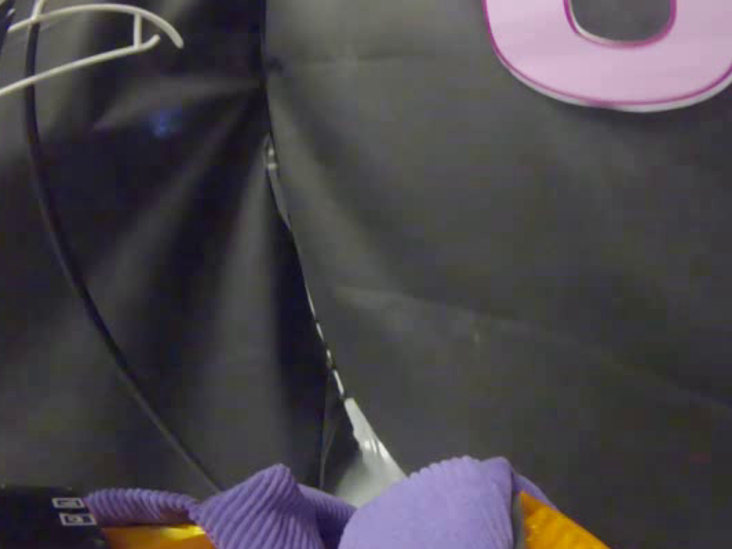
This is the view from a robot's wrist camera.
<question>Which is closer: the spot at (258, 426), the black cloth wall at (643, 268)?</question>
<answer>The black cloth wall at (643, 268).</answer>
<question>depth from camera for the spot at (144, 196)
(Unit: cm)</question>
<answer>About 58.1 cm.</answer>
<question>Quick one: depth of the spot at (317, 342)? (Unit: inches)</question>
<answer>About 32.6 in.</answer>
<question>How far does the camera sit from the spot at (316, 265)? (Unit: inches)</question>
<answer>About 28.8 in.</answer>
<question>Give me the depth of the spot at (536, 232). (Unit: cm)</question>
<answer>About 43.8 cm.</answer>
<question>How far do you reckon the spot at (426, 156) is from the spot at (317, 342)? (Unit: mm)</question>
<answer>About 471 mm.</answer>
